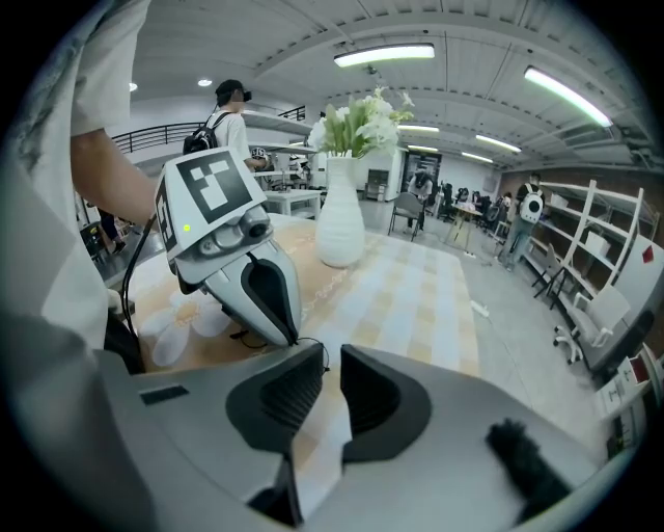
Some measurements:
[request] distance from camera to point (234, 306)? Round it.
[reply] 5 inches
[request] Distance from camera to point (218, 291) minus distance to point (364, 350): what is it? Round it.
[reply] 1 inch
[request] whats closer to the camera point (304, 142) or point (271, 337)
[reply] Point (271, 337)
[request] Say how far point (364, 350) is from point (271, 337). Round it.
[reply] 4 inches
[request] Guess how far point (322, 251) is from the lens. Round it.
[reply] 12 inches
[request] Find out if point (208, 178) is farther than 8 inches from the camera
(Y/N)
[reply] N
